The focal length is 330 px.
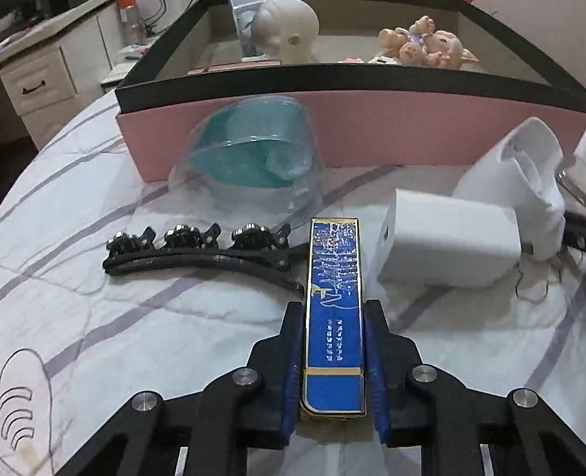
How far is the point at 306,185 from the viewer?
4.99 inches

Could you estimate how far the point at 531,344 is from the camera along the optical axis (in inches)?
4.00

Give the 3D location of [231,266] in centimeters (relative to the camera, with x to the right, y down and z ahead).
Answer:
(-2.4, 1.1, 12.8)

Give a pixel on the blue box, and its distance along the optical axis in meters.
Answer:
(335, 303), 0.109 meters

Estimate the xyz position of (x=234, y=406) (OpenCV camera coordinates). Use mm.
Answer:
(-14, 38, 68)

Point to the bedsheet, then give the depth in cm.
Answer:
(94, 335), 11.4 cm

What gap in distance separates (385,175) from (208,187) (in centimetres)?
8.7

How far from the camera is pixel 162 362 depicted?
4.27 inches

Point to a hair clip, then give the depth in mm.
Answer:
[197, 249], 131 mm

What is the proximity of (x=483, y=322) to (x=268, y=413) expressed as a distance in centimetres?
9.0

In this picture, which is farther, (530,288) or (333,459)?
(530,288)

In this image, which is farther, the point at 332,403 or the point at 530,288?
the point at 530,288

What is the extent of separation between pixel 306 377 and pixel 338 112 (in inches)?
4.39

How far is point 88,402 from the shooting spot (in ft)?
0.318

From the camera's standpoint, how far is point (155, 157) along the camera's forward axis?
0.515 feet

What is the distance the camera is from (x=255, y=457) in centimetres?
8.8

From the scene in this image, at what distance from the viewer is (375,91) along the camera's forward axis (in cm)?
13.4

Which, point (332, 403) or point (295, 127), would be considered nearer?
point (332, 403)

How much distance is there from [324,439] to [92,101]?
1141 mm

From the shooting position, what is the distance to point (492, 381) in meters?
0.096
